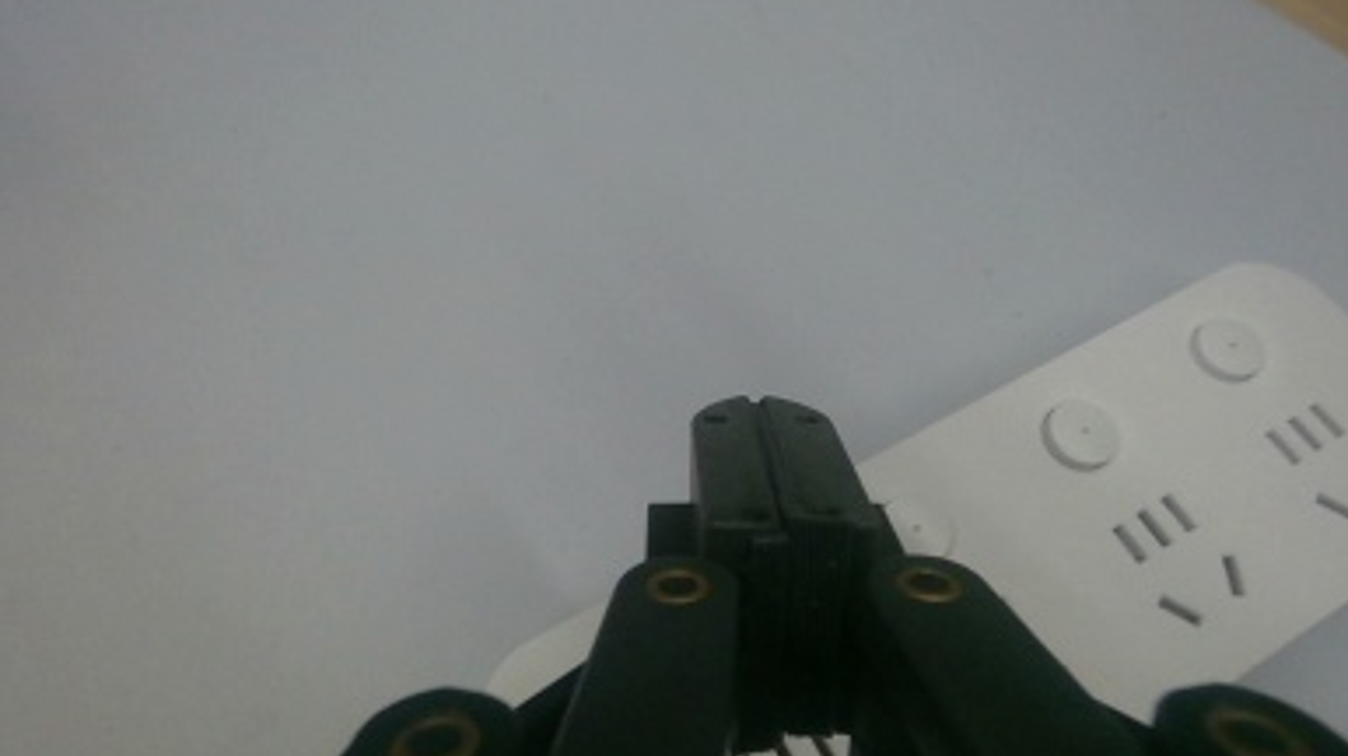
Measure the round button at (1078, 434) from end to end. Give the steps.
Actual size ≈ 1.4 cm
Opposite edges: (1053, 409), (1105, 461)
Size in pixels = √((1105 − 1053)² + (461 − 409)²) = 74 px
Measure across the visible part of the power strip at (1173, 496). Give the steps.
Actual size ≈ 6.7 cm
Opposite edges: (1089, 341), (1260, 658)
Size in pixels = √((1260 − 1089)² + (658 − 341)²) = 360 px
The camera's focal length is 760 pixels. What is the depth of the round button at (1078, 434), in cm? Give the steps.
Depth = focal length × actual size / size in pixels = 760 × 1.4 / 74 = 14.4 cm
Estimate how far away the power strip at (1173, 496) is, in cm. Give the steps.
Depth = focal length × actual size / size in pixels = 760 × 6.7 / 360 = 14.1 cm
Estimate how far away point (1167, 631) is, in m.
0.136
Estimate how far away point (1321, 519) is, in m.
0.146
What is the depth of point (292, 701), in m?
0.157
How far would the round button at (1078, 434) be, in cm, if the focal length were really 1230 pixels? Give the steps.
Depth = focal length × actual size / size in pixels = 1230 × 1.4 / 74 = 23.3 cm
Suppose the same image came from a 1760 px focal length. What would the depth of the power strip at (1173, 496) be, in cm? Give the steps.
Depth = focal length × actual size / size in pixels = 1760 × 6.7 / 360 = 32.8 cm
